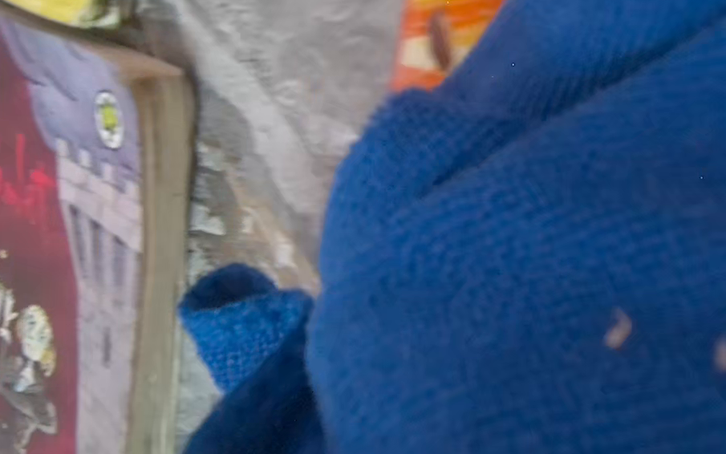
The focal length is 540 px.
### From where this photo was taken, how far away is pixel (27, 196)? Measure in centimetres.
approx. 17.9cm

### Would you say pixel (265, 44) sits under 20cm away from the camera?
yep

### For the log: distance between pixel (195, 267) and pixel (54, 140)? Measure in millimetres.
approx. 50mm

